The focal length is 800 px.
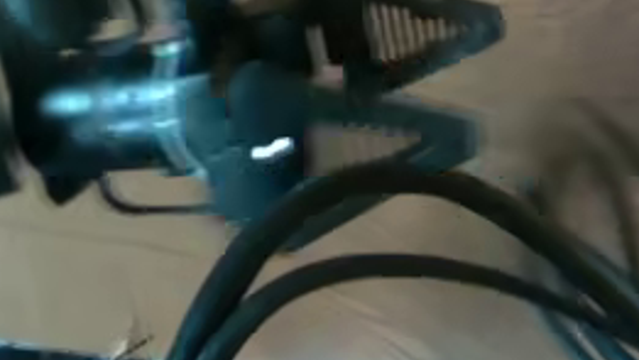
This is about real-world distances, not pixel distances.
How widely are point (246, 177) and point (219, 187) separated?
17mm

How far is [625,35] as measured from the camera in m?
0.53

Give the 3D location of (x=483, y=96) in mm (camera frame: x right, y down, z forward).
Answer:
(121, -64, 632)

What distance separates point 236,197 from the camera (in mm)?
276

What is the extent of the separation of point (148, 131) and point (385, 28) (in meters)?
0.12

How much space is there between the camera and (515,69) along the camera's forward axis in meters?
0.61

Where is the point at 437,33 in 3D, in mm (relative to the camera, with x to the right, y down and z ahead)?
(49, -63, 352)

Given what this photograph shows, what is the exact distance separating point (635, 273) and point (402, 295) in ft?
0.72

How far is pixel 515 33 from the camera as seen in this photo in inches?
24.18

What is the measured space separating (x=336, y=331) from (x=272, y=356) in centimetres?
13.0

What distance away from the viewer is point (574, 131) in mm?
549

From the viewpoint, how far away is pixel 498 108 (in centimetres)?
61.6

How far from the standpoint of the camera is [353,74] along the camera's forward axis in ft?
1.19

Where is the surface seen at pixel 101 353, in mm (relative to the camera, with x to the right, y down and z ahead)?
(-271, 216, 966)

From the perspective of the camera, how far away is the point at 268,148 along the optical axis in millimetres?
260

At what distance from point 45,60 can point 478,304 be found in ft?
1.25

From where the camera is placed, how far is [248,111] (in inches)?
10.05
